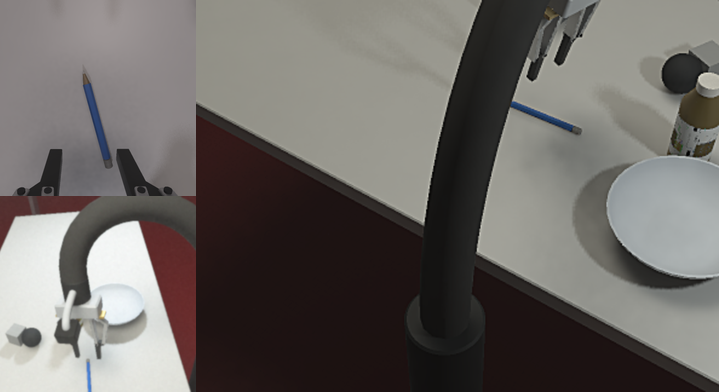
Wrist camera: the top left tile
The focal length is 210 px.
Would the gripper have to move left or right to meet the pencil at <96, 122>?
right
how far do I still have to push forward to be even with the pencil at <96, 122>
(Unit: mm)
83 millimeters
